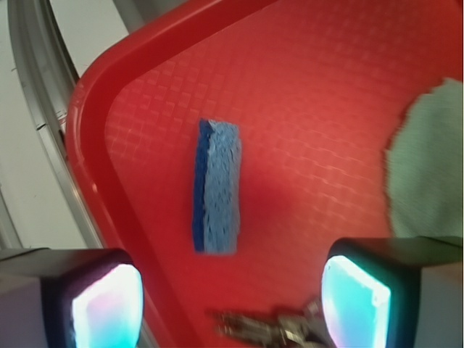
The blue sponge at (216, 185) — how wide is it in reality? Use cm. About 2.4 cm
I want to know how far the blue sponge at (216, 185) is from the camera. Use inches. About 4.7 in
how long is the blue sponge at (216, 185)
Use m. About 0.065 m
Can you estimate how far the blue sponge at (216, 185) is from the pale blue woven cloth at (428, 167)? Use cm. About 11.6 cm
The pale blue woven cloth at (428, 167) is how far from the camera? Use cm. About 12.2 cm
